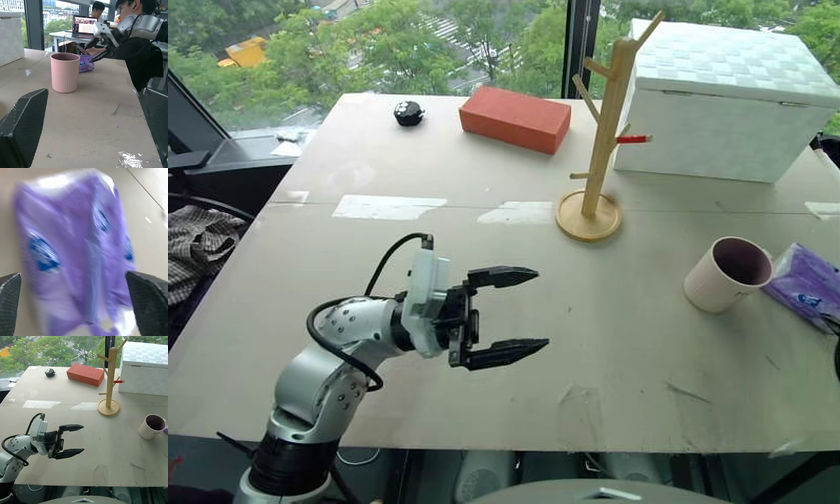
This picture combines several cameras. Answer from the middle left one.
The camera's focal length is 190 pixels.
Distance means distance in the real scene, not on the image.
| Distance (the spot at column 77, row 248, the spot at column 70, row 242) | 9 millimeters |
| Distance (the spot at column 62, row 225, the spot at column 159, row 333) | 106 millimeters |
| Distance (the spot at column 89, row 277, the spot at column 79, row 232) | 38 millimeters |
| the spot at column 70, row 242 camera range | 149 millimeters |
